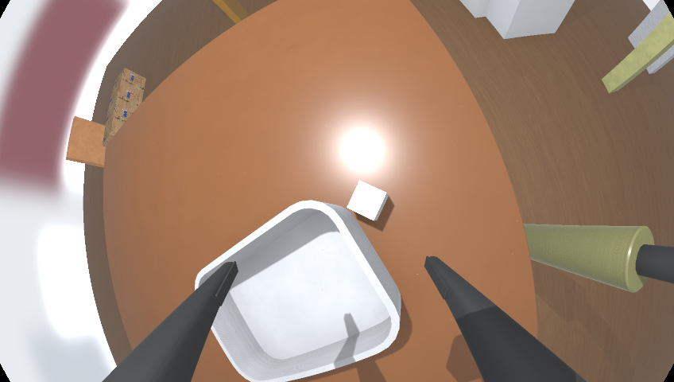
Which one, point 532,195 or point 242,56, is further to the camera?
point 532,195

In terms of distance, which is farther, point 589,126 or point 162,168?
point 589,126

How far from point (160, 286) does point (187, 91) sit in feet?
1.194

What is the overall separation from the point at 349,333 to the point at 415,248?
0.382ft

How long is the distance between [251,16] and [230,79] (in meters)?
0.145

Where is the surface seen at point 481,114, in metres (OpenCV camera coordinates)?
(0.156, -0.082, 0.213)

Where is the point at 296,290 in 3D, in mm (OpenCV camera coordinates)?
(-45, 112, 245)

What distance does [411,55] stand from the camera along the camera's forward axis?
241 mm

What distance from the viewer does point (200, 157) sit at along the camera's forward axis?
314mm

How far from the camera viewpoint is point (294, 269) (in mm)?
249

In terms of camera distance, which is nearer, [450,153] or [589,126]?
[450,153]

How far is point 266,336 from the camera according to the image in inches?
9.84

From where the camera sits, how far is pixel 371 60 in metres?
0.254

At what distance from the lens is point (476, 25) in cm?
95.7

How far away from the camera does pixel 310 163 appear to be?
0.854 feet

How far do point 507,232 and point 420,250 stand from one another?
96 millimetres

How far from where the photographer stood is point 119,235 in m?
0.386
